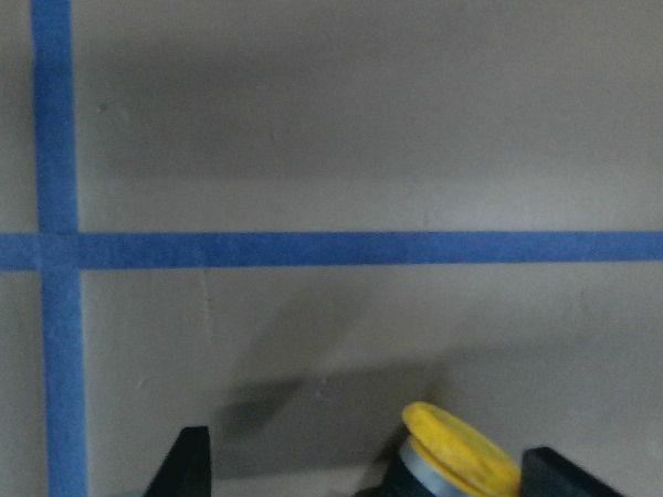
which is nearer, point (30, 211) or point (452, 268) point (30, 211)
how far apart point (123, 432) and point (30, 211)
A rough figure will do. 7 cm
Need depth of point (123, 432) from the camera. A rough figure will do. 14 cm
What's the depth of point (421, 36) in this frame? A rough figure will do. 15 cm
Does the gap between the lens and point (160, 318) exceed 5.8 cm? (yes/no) yes
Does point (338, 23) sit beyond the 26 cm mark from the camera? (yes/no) no
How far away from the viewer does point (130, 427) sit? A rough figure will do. 14 cm
